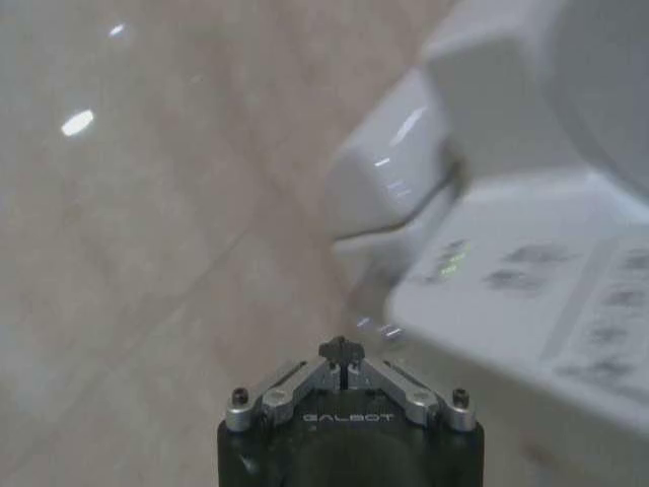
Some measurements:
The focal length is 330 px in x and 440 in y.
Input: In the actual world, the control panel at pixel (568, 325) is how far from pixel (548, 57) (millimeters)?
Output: 95 millimeters
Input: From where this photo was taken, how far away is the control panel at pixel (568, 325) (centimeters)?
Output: 12.2 centimeters
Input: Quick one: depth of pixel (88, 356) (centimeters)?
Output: 31.4 centimeters
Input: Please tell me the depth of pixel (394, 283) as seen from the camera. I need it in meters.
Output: 0.259 meters
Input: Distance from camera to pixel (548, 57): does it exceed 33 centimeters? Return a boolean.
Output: false
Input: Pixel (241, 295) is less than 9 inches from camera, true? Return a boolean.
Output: false
